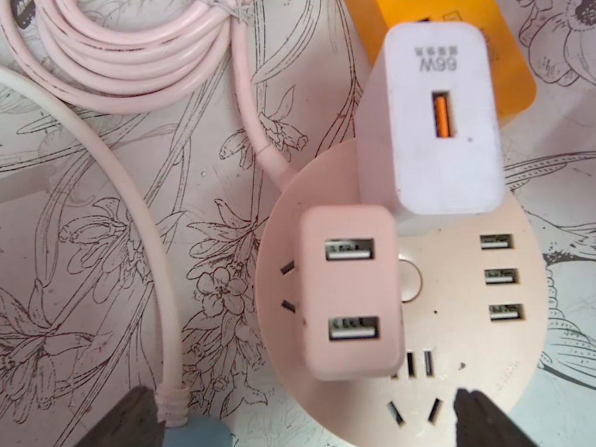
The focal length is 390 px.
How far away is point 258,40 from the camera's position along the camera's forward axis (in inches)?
7.21

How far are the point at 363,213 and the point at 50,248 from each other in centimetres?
13.8

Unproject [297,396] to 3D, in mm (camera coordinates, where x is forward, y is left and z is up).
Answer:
(137, 0, -53)

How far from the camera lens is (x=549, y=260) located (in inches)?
6.84

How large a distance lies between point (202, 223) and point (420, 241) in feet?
0.297

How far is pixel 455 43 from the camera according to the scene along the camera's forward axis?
100 millimetres

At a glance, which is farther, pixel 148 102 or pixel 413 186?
pixel 148 102

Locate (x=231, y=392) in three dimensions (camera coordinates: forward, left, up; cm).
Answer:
(16.4, 2.6, -6.2)

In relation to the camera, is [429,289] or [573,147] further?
[573,147]

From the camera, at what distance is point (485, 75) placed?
0.324 feet

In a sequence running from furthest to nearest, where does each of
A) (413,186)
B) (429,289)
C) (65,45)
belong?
(65,45) > (429,289) > (413,186)

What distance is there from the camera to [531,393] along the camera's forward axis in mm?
167

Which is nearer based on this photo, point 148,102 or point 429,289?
point 429,289

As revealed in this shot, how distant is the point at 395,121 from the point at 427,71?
0.64 inches

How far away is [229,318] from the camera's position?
168 millimetres

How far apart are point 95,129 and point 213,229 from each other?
6.8 centimetres

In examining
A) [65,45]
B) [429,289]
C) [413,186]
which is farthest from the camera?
[65,45]

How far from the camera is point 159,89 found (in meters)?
0.176

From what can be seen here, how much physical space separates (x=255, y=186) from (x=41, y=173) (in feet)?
0.300

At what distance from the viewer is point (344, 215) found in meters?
0.100

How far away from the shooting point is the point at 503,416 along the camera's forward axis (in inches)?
3.22

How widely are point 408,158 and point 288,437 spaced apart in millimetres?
119

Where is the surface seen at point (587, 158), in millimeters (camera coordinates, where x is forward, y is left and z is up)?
(180, -137, 29)
